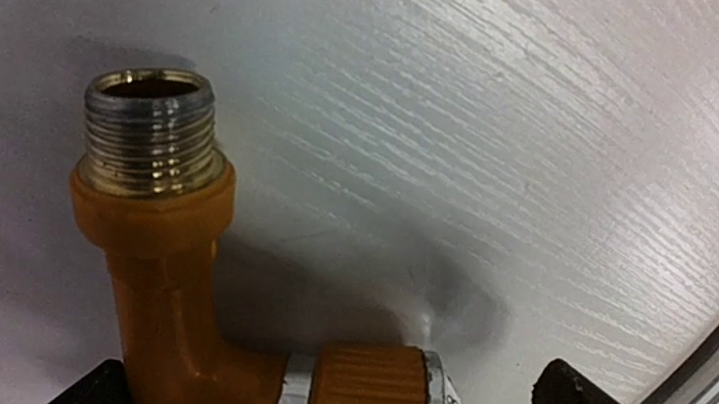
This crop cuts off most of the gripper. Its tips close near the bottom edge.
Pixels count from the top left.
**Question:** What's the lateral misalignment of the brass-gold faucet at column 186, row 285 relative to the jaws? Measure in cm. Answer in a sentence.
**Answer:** The side-to-side move that centers the gripper on the brass-gold faucet at column 186, row 285 is 2.7 cm left.

